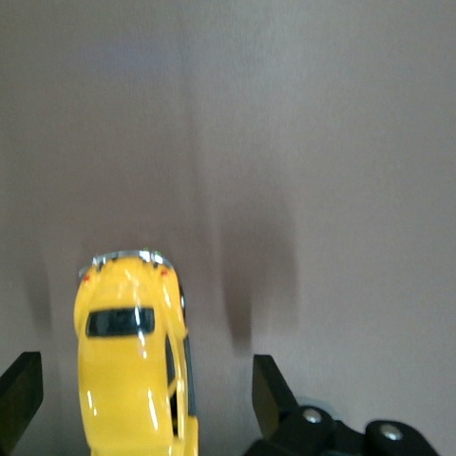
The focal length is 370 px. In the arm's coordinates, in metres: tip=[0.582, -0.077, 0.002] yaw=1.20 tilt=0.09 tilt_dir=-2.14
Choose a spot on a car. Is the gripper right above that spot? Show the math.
Car: pixel (130, 367)
Where the gripper would land: (151, 363)
Error right in the picture ≈ -0.002 m
Error up in the picture ≈ 0.013 m
Picture right, in the arm's axes = (cos(yaw), sin(yaw)) = (cos(1.20), sin(1.20)) = (0.362, 0.932)
Picture up, in the arm's axes = (-sin(yaw), cos(yaw)) = (-0.932, 0.362)
Move = error right × picture right + error up × picture up = -0.002 × (0.362, 0.932) + 0.013 × (-0.932, 0.362) = (-0.013, 0.003) m
Target = tip + move = (0.582, -0.077) + (-0.013, 0.003) = (0.569, -0.074) m
Length of the move = √((-0.013)² + 0.003²) = 0.013 m
Lined up (within 0.02 m)? 0.013 < 0.02, so yes
